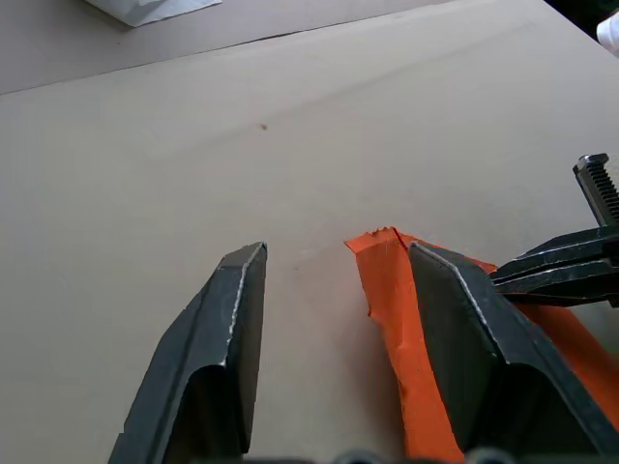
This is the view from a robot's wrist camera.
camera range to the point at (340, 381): 14.1 cm
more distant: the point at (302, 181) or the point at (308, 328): the point at (302, 181)
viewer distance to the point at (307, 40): 27.0 cm
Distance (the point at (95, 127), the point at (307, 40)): 16.5 cm
